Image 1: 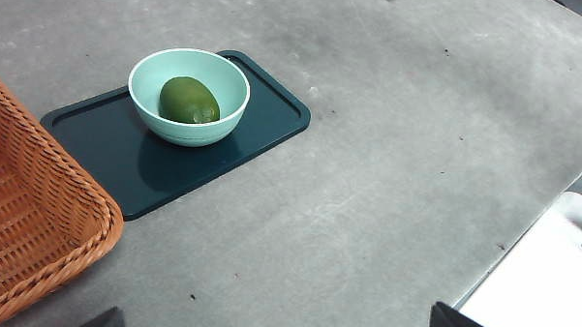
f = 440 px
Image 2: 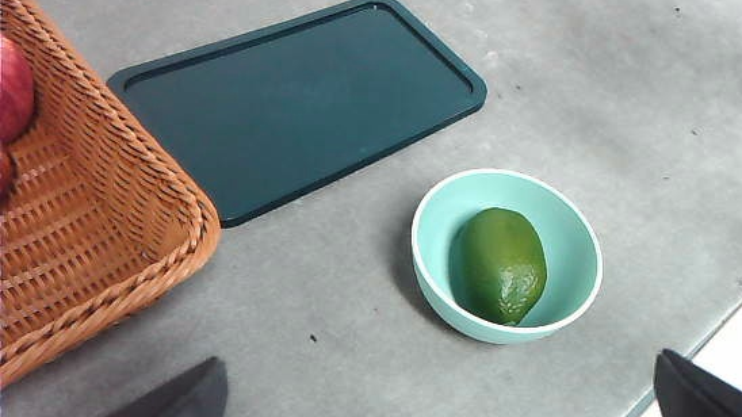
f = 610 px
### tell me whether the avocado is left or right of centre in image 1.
Left

